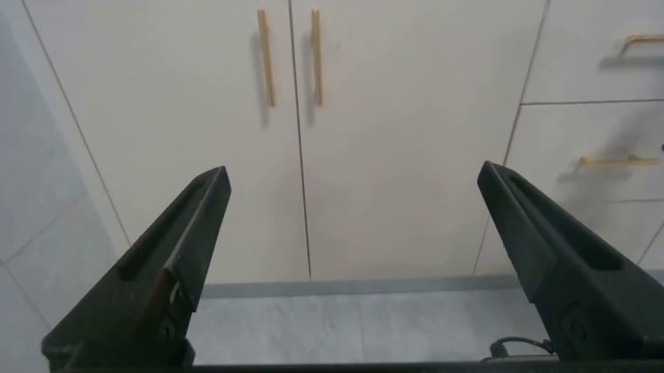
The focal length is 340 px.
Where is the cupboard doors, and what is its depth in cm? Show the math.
Position in the image: (291, 124)
Edges: (87, 146), (297, 131)
Size in the image = √((297 - 87)² + (146 - 131)²) = 211 px
Physical size ≈ 39.0 cm
Depth = focal length × physical size / size in the image = 340 × 39.0 / 211 = 62.8 cm
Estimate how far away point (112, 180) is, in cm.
66.4
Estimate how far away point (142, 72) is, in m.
0.553
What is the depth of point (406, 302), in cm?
88.6
